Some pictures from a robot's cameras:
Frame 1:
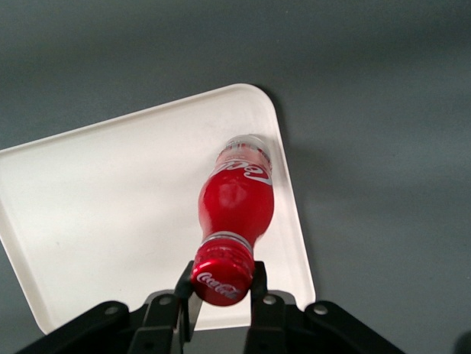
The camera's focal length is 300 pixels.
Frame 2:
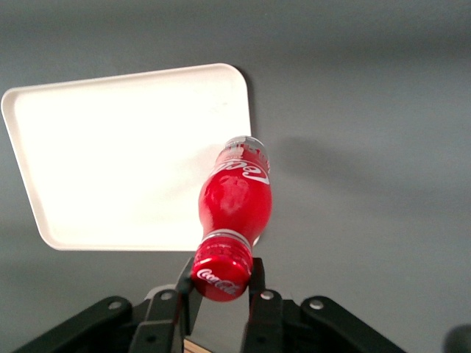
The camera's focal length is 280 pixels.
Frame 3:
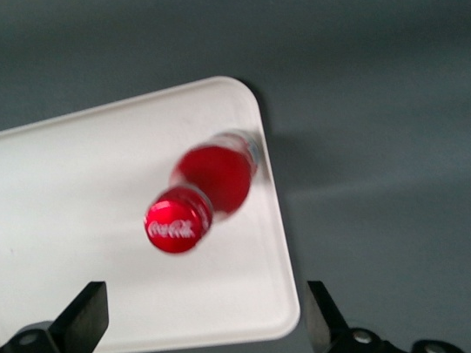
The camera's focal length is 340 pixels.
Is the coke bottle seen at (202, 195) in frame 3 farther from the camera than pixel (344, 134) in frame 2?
no

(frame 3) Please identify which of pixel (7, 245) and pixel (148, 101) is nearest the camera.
pixel (148, 101)

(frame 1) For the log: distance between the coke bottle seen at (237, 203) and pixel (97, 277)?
301 mm

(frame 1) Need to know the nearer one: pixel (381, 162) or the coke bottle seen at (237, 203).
the coke bottle seen at (237, 203)

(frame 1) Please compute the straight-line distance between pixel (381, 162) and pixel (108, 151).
285 mm

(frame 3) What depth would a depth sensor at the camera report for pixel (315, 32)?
286 mm

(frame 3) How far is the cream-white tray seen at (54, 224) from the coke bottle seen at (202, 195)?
269 mm

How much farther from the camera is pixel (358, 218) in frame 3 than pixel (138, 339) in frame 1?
235 mm

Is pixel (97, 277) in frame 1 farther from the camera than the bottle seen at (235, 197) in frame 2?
yes

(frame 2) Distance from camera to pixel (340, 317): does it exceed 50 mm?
yes

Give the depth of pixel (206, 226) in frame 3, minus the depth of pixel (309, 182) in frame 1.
-147 mm

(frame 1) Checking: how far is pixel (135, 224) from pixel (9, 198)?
168 mm

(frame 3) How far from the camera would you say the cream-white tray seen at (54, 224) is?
351 mm

